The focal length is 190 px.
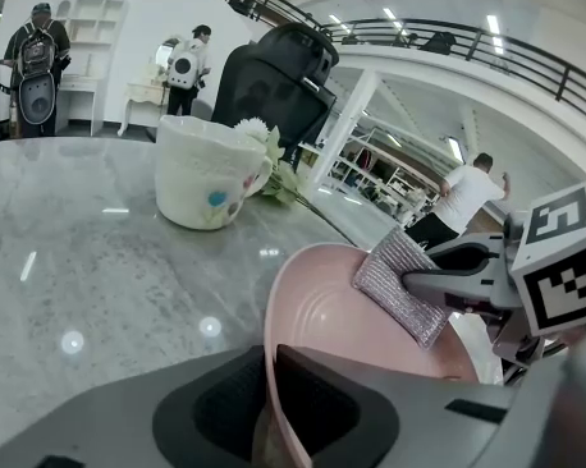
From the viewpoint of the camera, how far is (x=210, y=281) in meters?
0.136

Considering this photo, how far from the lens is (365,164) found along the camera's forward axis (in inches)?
146.18

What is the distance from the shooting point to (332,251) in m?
0.194

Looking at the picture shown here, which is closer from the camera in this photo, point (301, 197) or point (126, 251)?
point (126, 251)

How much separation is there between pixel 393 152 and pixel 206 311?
5295mm

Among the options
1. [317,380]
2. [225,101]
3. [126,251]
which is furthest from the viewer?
[225,101]

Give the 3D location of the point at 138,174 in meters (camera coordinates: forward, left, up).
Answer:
(0.202, 0.197, 0.083)

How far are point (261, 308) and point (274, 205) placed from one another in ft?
0.629

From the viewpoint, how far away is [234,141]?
19.7 centimetres

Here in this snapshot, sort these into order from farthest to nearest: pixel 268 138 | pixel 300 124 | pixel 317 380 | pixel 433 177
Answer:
pixel 433 177
pixel 300 124
pixel 268 138
pixel 317 380

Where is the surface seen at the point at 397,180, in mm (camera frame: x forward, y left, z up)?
(3713, -2113, 1091)

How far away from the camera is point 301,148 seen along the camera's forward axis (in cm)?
165.1

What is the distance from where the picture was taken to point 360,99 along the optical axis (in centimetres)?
281.0

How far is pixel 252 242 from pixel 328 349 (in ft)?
0.415

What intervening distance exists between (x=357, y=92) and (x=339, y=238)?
3580 mm

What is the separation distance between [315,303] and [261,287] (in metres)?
0.048

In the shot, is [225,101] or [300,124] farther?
[300,124]

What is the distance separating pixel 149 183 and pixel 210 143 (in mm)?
137

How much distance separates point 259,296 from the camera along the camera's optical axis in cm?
14.8

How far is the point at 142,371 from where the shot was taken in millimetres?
67

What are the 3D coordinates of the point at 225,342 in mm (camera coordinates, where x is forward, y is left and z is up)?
(105, 41, -68)

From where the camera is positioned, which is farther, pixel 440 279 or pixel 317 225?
pixel 317 225

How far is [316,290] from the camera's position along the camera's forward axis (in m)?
0.164
